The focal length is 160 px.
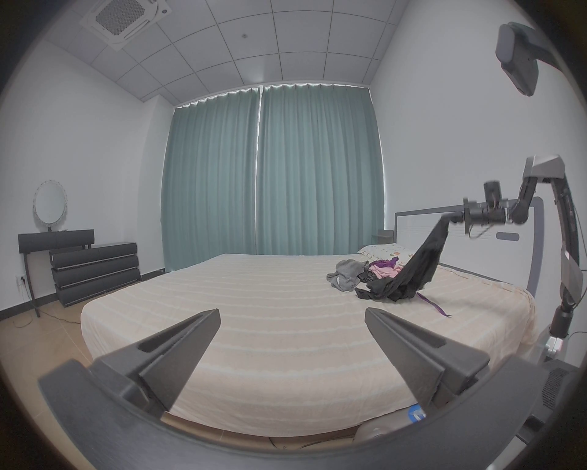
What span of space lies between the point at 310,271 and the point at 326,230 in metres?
1.010

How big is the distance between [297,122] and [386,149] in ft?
4.122

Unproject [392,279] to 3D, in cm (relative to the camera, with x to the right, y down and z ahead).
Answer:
(39.2, 17.6, 55.0)

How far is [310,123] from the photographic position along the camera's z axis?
74.53 inches

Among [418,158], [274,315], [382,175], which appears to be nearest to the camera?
[274,315]

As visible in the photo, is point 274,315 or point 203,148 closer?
point 274,315

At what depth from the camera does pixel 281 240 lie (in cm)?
202.0

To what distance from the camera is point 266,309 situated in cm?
56.7

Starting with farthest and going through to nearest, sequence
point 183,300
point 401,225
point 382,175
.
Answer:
point 382,175
point 401,225
point 183,300

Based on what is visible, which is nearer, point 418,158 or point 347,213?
point 418,158

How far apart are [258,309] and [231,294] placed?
0.193 meters

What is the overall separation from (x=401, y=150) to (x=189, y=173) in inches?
110.44

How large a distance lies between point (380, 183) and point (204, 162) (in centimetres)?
249.4

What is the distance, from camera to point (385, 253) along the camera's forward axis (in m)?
1.170

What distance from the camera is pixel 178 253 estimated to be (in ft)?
6.946

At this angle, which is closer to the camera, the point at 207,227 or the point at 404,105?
the point at 404,105

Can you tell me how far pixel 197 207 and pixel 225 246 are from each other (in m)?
0.712

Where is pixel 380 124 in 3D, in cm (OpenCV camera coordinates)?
(121.2, -153.0, 174.5)

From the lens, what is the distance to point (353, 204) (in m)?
1.950

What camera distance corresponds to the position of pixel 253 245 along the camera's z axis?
2.041 m

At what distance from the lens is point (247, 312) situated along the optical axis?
0.531 m

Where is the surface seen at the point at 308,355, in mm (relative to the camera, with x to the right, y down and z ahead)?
(39, 297, 334)

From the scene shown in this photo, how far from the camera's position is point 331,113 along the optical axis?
1867mm
